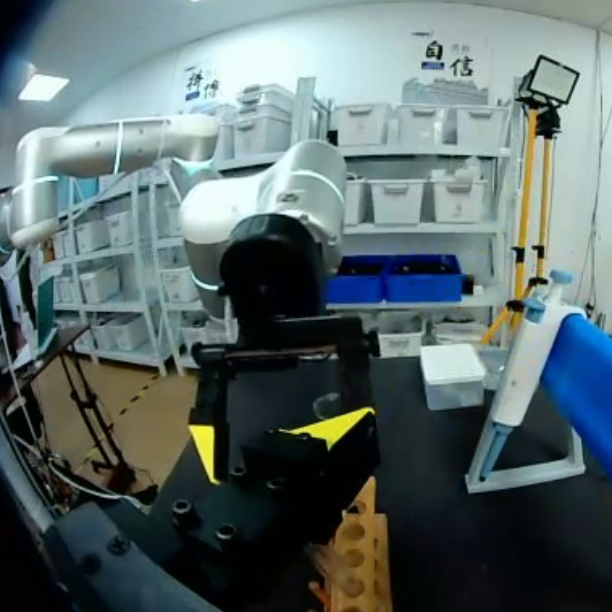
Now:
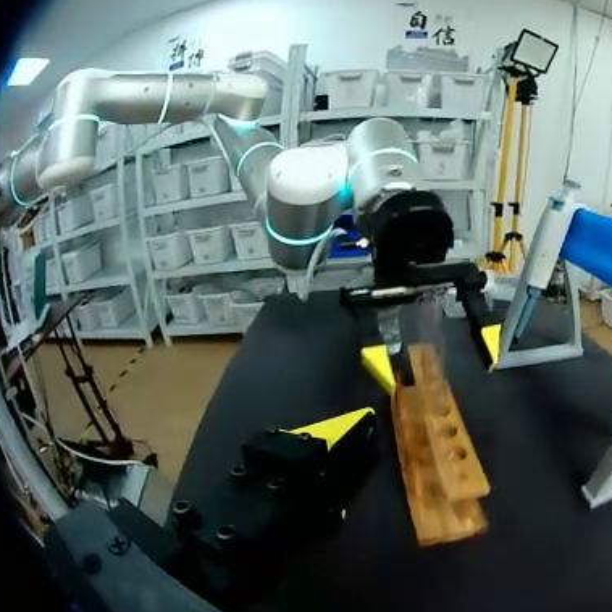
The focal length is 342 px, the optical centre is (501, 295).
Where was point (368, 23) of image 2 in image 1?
[382, 55]
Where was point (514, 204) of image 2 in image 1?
[538, 247]
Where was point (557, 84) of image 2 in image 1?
[582, 116]
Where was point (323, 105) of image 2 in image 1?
[334, 141]
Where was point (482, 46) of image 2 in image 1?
[500, 76]
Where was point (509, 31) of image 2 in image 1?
[526, 59]
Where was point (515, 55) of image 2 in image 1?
[532, 85]
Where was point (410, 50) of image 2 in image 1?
[427, 83]
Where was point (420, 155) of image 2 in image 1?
[434, 196]
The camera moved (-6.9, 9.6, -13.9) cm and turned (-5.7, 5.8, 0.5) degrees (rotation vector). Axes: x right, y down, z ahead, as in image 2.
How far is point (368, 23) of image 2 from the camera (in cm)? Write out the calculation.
Match in image 1: (382, 55)
Lens distortion: too large to triangulate
Estimated depth ≈ 170.2 cm
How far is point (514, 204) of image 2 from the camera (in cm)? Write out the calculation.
Match in image 1: (538, 247)
Lens distortion: small
Without the rotation = (538, 247) rotated by (5.7, -5.8, -0.5) degrees = (503, 212)
Disparity in x = 503 - 514 = -11 px
Pixels from centre = 503 - 501 = 2 px
Depth = (focal length × move right - pixels from centre × move ahead) / disparity = (342 × (-6.9) - 2 × (-13.9)) / (-11) = (-2359.8 - (-27.8)) / (-11) = -2332 / (-11) = 212.0 cm
